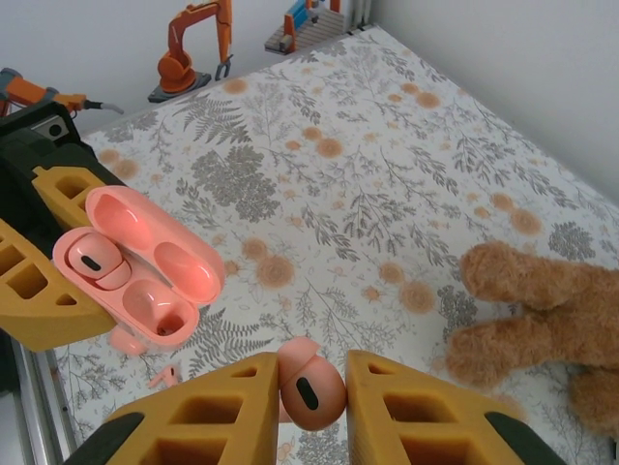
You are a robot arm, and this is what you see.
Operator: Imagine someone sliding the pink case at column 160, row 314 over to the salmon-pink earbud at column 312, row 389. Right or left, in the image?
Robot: right
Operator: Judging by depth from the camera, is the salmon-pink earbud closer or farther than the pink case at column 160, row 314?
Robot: closer
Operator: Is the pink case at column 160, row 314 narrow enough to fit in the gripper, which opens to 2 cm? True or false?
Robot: false
